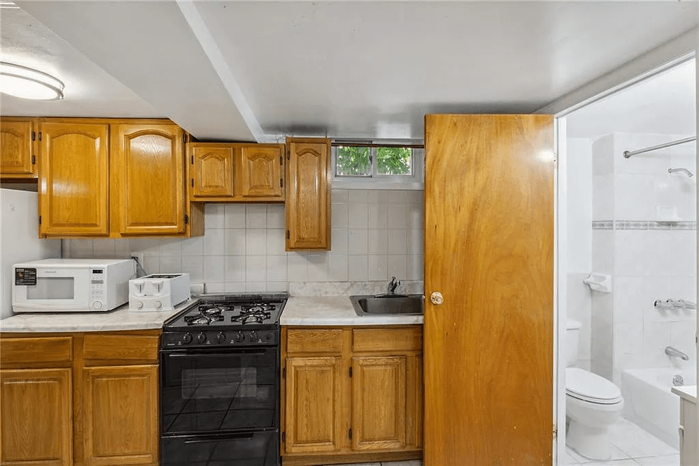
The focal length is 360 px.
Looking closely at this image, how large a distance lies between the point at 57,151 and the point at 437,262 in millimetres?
2627

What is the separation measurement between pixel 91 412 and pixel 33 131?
6.13 ft

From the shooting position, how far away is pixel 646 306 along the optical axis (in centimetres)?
293

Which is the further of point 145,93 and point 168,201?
point 168,201

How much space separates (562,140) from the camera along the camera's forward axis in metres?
2.25

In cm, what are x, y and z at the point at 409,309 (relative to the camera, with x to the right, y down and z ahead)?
(48, 62, 289)

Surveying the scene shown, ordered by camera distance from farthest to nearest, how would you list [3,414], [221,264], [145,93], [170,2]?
[221,264] → [3,414] → [145,93] → [170,2]

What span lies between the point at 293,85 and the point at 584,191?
2.61 metres

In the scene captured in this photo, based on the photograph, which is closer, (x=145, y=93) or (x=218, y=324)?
(x=145, y=93)

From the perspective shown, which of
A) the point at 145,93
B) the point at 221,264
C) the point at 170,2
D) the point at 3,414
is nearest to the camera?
the point at 170,2

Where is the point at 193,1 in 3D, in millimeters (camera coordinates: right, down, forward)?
(-513, -763, 1179)

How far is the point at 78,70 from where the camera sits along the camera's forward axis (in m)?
1.73

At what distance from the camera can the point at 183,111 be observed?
6.59 ft

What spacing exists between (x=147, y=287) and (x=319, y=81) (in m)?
1.73

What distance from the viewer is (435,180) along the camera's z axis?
2.15 meters

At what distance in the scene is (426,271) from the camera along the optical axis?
2.15 m

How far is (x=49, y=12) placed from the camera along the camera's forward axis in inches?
43.3

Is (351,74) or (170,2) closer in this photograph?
(170,2)

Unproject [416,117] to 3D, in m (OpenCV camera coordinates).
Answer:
(0.46, -0.80, 2.47)

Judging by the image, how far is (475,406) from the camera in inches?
84.8

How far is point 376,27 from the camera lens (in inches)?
53.7

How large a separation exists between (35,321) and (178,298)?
78 cm

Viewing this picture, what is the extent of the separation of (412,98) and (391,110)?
238 millimetres
